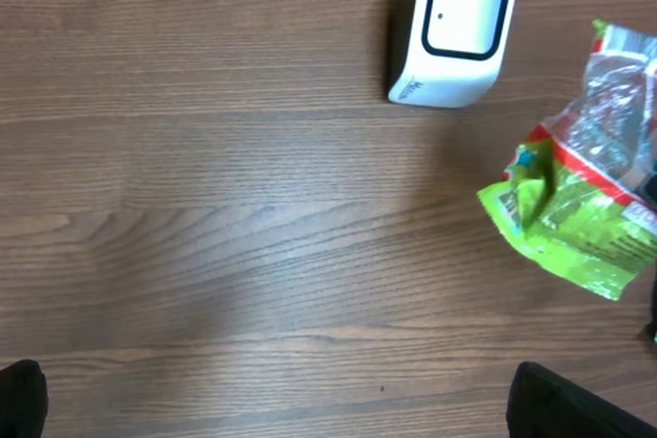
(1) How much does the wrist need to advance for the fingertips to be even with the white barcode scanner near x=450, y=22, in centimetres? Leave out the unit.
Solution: 34.6
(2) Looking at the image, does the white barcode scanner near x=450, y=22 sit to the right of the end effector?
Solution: yes
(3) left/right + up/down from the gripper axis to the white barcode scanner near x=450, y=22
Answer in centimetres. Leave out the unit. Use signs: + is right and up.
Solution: (15.4, 6.9)
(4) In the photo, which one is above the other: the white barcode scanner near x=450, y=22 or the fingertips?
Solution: the white barcode scanner near x=450, y=22
